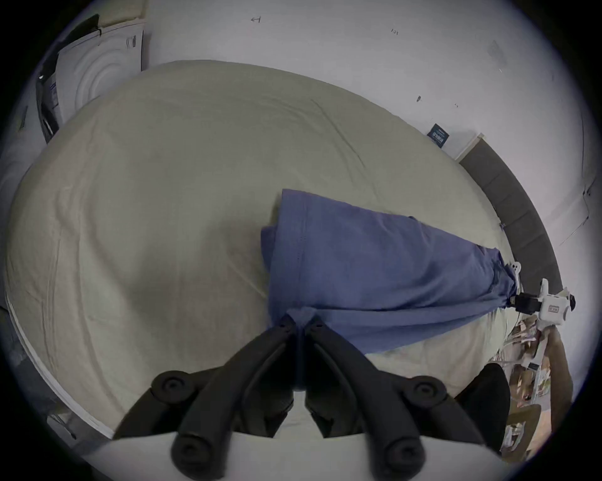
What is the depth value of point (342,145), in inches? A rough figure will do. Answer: Maybe 10 in.
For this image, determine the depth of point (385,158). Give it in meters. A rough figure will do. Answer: Maybe 0.29 m.
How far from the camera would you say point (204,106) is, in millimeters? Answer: The camera is 211 mm from point (204,106).
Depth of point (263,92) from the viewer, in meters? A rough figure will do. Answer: 0.30 m.
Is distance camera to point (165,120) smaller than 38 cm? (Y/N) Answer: Y
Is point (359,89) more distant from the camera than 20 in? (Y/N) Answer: Y
